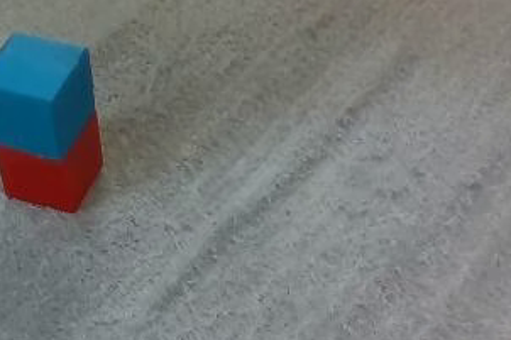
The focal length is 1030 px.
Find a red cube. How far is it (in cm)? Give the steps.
Pixel: (51, 164)
Opposite edges: (3, 188), (102, 159)
Size in pixels = √((102 - 3)² + (188 - 159)²) = 103 px
Real size ≈ 5.3 cm
Distance = focal length × real size / size in pixels = 1030 × 5.3 / 103 = 53.0 cm
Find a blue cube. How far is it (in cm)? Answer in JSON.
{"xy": [36, 93], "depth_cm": 46.6}
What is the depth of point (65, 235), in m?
0.513
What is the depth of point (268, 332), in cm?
46.5
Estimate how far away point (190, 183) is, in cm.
52.9
